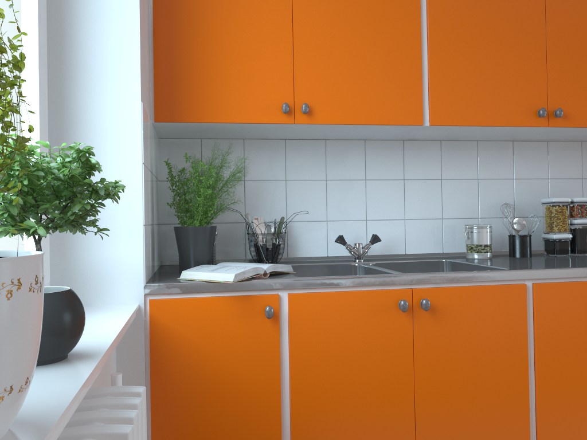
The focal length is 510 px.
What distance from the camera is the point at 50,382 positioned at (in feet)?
2.56

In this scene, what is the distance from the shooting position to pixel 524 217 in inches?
97.1

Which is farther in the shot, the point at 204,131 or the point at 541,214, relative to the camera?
the point at 541,214

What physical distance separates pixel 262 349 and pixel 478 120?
4.12ft

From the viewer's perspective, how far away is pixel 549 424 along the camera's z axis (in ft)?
5.68

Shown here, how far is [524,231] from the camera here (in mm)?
2465

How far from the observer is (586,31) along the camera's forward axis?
213 cm

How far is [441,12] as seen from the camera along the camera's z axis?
2027mm

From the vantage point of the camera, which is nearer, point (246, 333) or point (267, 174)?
point (246, 333)

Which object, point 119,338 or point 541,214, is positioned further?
point 541,214

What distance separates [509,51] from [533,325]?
1098mm

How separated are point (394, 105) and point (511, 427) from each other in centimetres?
122

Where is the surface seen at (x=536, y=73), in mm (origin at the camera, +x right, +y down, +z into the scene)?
(1064, -582, 2090)

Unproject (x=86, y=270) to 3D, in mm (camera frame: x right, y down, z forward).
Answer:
(-566, 166, 1499)

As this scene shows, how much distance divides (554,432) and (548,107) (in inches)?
49.2

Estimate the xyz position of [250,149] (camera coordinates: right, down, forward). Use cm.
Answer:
(-12, -29, 226)

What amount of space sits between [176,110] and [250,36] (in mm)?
396

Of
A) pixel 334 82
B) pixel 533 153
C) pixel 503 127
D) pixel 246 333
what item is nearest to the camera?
pixel 246 333

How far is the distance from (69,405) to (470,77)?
1.90 meters

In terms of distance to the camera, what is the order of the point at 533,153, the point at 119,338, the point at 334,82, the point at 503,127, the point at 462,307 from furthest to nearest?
the point at 533,153, the point at 503,127, the point at 334,82, the point at 462,307, the point at 119,338

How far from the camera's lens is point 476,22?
80.7 inches

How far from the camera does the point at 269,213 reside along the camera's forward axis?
2.27m

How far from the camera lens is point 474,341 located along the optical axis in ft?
5.55
